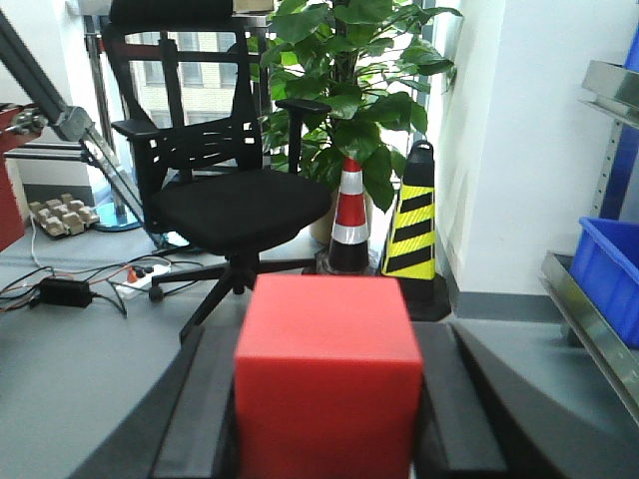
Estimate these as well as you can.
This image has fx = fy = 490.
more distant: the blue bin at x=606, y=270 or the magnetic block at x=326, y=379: The blue bin
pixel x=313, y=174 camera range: 6.4ft
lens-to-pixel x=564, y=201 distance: 5.0ft
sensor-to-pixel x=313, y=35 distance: 5.7ft
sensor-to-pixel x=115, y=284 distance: 6.3ft
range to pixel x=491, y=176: 5.0ft
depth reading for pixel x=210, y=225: 4.6ft
